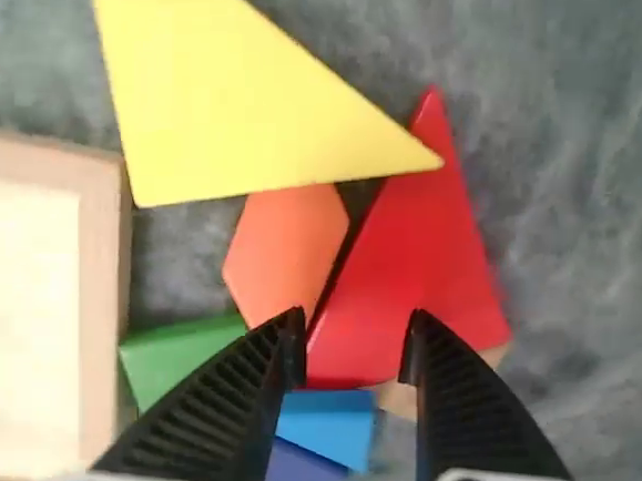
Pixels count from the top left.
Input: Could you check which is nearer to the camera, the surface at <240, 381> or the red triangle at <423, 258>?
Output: The surface at <240, 381> is in front.
